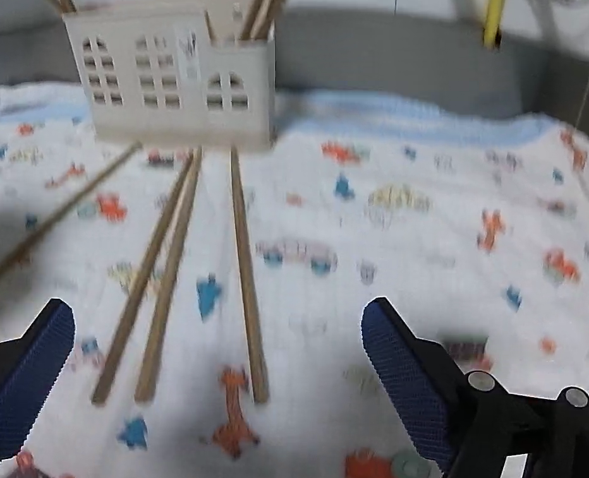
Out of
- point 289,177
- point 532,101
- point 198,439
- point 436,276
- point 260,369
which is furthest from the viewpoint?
point 532,101

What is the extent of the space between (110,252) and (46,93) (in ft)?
1.034

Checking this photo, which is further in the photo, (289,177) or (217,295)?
(289,177)

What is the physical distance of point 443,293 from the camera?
0.827 ft

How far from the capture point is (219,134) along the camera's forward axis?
34.5cm

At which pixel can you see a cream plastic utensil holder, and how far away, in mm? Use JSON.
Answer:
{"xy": [178, 83], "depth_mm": 307}

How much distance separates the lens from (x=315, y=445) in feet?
0.589

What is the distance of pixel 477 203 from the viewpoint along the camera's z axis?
31.8 centimetres

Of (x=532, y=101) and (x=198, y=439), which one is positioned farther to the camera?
(x=532, y=101)

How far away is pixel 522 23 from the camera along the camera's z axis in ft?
1.234

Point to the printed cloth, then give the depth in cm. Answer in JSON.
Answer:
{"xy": [437, 247], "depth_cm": 28.1}

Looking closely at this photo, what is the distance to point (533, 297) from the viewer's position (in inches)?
9.77

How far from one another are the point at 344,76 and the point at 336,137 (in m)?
0.096

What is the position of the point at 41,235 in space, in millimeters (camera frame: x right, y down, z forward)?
(-200, 2, 263)

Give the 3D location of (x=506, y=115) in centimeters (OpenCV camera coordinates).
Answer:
(29.0, -15.0, 44.4)

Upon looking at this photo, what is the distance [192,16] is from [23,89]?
324 mm

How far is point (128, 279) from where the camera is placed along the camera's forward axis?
0.244 m

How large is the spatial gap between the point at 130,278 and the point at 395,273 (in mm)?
181

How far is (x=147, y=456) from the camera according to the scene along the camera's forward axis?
0.166 metres
